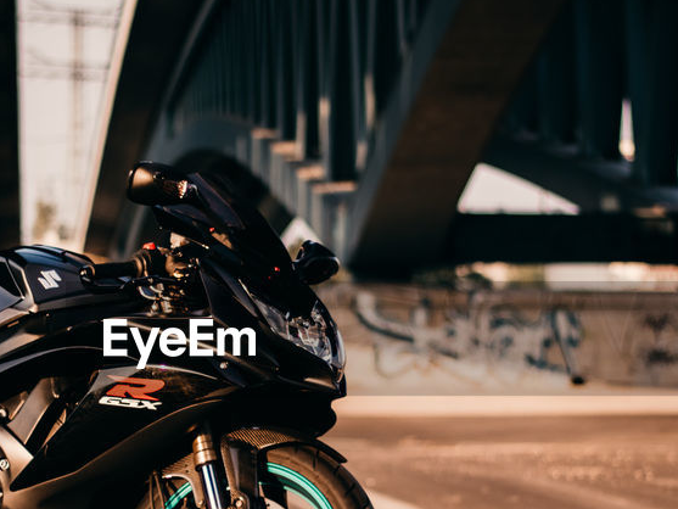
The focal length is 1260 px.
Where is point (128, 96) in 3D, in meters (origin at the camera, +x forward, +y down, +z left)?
(46.70, -5.80, 7.78)

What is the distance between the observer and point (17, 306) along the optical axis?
3731 millimetres

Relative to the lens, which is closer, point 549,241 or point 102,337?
point 102,337

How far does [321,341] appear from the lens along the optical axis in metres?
3.63

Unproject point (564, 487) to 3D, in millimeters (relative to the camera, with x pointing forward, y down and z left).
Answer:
(9696, 1804, -1741)

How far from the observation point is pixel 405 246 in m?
23.4

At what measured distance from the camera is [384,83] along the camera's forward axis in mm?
22314

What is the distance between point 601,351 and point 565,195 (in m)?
6.43

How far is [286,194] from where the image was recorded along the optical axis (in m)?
27.5

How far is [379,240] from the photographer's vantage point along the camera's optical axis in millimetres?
23023

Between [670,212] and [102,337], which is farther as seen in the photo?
[670,212]

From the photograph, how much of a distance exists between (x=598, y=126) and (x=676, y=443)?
13.1m

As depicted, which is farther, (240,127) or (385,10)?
(240,127)

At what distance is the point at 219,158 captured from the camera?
4057 centimetres

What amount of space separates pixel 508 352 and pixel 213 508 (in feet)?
69.7

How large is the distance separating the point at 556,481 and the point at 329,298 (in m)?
14.4

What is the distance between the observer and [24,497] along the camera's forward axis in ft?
11.7

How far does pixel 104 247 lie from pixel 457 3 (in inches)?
2361

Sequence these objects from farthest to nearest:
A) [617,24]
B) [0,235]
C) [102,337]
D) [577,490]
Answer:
[0,235] → [617,24] → [577,490] → [102,337]

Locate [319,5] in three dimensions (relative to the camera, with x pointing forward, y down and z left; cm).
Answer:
(2497, -485, 39)

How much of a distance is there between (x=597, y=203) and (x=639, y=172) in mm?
3725

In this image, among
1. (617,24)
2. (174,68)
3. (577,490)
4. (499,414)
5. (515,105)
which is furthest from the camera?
(174,68)

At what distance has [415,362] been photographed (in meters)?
24.1
